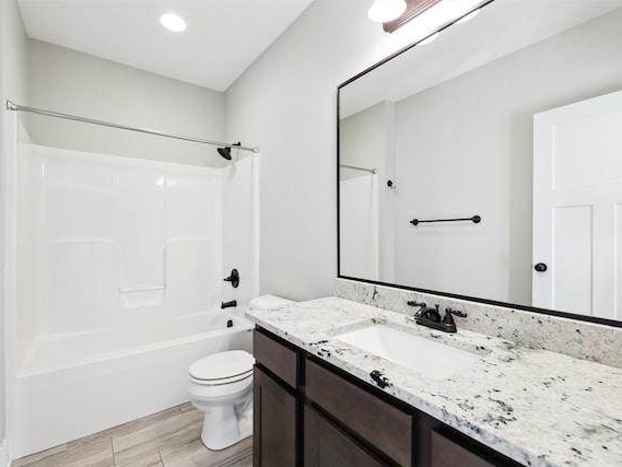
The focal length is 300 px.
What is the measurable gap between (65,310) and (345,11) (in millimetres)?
2834

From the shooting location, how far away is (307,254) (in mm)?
1901

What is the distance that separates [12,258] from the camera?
1.54 m

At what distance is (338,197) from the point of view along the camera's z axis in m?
1.66

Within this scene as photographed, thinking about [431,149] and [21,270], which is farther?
[21,270]

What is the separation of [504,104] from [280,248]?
1.52m

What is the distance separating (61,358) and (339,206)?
2316mm

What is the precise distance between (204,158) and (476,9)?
248cm

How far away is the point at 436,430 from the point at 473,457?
3.0 inches

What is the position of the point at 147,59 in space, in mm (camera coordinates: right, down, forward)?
(-1360, -1438, 2430)

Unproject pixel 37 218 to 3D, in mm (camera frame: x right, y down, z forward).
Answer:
(-2042, -114, 2168)

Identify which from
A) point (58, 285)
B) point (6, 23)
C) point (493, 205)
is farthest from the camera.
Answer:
point (58, 285)

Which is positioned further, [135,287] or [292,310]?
[135,287]

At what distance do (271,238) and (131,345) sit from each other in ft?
5.10

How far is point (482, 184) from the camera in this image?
3.59 feet

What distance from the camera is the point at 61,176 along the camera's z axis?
2.28 metres

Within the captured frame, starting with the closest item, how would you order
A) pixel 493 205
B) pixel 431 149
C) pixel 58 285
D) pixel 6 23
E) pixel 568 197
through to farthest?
1. pixel 568 197
2. pixel 493 205
3. pixel 431 149
4. pixel 6 23
5. pixel 58 285

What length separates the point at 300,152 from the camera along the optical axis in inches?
77.2

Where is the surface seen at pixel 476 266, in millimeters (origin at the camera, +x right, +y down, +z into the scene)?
(602, 120, 1109)

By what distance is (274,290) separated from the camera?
2.20 meters

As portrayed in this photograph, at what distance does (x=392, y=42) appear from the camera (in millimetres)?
1388

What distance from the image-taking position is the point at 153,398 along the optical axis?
1.96 meters

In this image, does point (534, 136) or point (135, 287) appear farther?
point (135, 287)
